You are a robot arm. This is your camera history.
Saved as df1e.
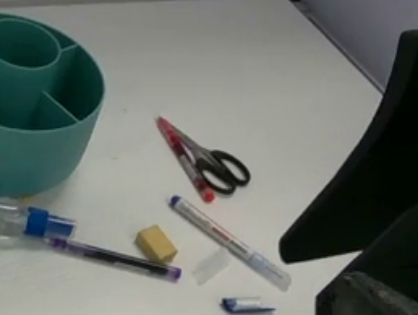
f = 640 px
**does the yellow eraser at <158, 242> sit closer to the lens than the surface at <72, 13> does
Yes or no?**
yes

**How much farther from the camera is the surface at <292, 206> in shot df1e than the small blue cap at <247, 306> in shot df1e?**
122 millimeters

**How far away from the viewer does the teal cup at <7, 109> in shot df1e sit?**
496 millimeters

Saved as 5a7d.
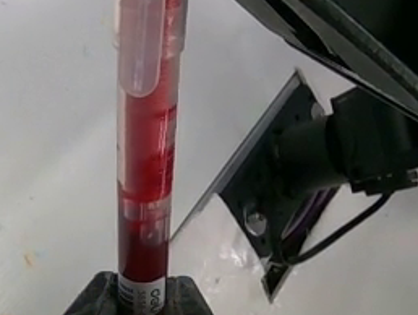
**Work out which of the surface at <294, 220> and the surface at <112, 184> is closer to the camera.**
the surface at <112, 184>

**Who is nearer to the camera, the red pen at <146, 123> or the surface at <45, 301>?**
the red pen at <146, 123>

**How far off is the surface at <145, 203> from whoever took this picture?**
108 millimeters

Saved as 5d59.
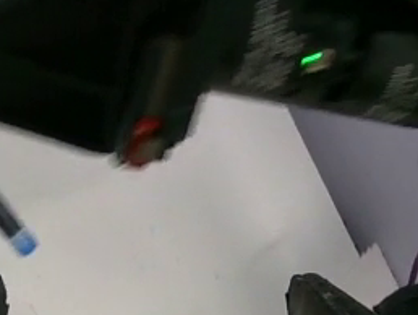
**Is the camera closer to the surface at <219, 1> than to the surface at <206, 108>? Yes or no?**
yes

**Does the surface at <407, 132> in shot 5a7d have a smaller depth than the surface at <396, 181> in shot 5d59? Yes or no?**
yes

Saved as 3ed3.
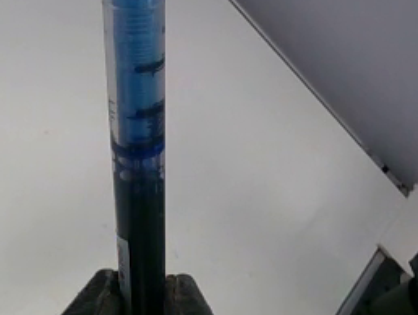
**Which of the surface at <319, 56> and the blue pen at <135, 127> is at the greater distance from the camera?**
the surface at <319, 56>

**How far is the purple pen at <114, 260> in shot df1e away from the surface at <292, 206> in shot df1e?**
223 millimeters

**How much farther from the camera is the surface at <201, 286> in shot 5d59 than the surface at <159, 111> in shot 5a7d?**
392 millimeters

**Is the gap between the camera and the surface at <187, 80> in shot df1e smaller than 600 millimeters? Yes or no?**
no

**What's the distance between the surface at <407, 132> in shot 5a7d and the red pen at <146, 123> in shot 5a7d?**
415 millimeters

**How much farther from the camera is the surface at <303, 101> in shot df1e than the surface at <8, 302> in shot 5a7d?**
477 millimeters

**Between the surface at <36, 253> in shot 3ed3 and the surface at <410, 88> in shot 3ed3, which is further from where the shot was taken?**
the surface at <410, 88> in shot 3ed3

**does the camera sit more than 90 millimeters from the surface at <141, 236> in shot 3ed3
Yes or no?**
yes

